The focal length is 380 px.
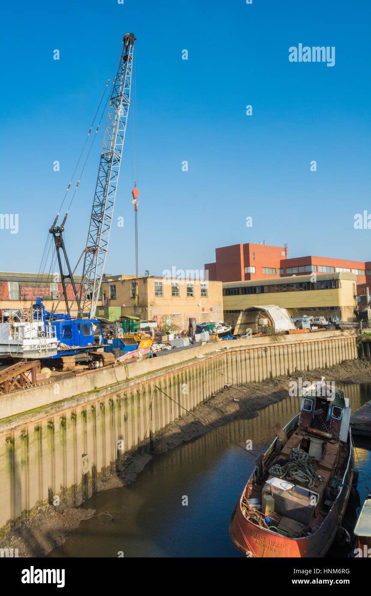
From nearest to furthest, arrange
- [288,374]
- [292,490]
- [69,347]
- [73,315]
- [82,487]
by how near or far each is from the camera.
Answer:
1. [292,490]
2. [82,487]
3. [69,347]
4. [288,374]
5. [73,315]

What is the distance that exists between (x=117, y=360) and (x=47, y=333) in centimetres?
536

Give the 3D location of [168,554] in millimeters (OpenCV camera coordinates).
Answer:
(-569, 8415, 12516)

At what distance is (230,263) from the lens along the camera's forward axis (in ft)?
261

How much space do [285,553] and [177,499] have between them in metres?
6.53

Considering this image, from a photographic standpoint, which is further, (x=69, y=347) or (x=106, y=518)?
(x=69, y=347)

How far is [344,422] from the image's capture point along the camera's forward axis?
16.1 m

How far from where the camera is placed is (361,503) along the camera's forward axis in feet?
51.5

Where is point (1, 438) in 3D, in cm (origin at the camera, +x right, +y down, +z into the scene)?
(-603, 460, 1246)

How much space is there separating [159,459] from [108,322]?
16.3 m

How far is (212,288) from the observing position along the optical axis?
189 ft

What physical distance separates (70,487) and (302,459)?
8927 millimetres

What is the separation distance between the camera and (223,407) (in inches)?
1093

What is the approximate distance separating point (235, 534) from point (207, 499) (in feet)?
15.0

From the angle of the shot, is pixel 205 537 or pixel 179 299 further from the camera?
pixel 179 299

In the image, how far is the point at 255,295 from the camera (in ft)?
211

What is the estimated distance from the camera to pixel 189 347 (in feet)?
110

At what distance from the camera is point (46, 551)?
39.4ft

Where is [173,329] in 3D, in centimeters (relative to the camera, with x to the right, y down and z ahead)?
(-158, 412, 4928)

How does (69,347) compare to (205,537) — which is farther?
(69,347)

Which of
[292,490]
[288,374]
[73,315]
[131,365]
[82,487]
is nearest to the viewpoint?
[292,490]
